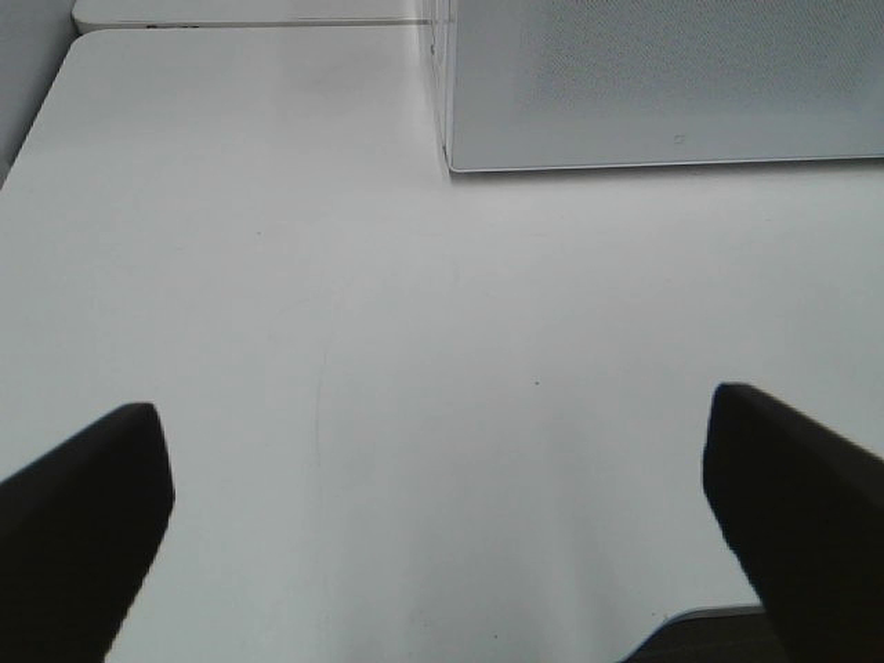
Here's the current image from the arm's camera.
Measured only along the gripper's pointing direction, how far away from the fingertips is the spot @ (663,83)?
It's 38.0 cm.

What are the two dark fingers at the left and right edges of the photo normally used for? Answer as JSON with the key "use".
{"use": "gripping and holding objects"}

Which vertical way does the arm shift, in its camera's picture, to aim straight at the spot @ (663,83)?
It's up.

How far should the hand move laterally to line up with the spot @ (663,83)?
I'd say 15.6 cm to the right.

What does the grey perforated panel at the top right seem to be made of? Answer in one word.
Metal

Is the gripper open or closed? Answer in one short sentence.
The gripper is open.

